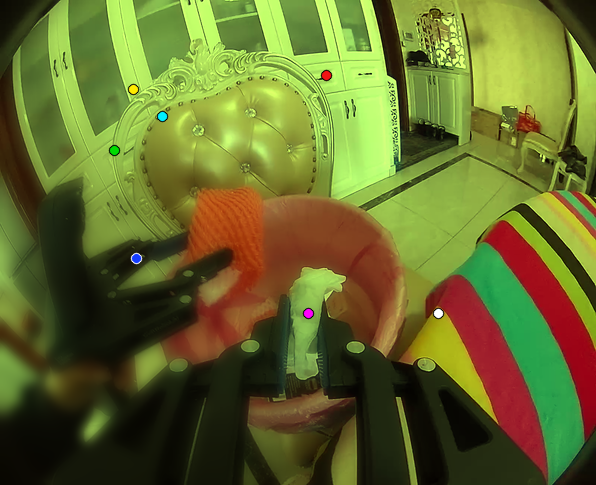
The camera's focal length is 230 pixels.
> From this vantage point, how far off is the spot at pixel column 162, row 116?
37.2 centimeters.
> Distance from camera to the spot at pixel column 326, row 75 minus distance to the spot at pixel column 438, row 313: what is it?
93.9 centimeters.
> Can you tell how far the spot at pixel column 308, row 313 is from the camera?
9.9 centimeters.
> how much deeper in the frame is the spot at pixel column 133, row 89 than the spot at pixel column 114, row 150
36.6 centimeters.
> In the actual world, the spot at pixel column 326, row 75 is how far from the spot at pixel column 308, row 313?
148.0 centimeters.
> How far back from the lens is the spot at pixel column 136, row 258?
17.1 centimeters.
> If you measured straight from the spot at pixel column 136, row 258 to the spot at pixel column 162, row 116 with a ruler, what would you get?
38.4 centimeters.
